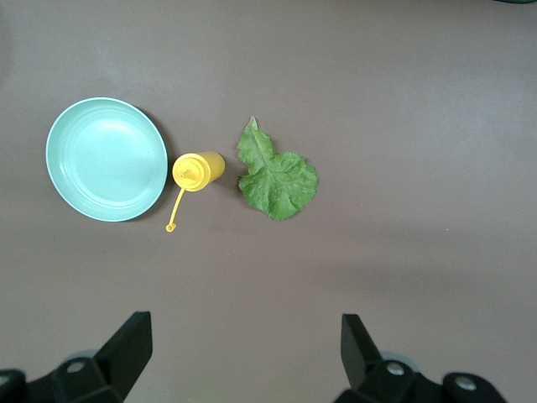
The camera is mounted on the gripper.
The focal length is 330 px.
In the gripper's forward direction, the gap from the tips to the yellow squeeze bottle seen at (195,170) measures 0.240 m.
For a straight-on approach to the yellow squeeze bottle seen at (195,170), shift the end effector 0.078 m left and 0.072 m up.
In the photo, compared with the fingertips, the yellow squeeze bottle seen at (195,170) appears higher.
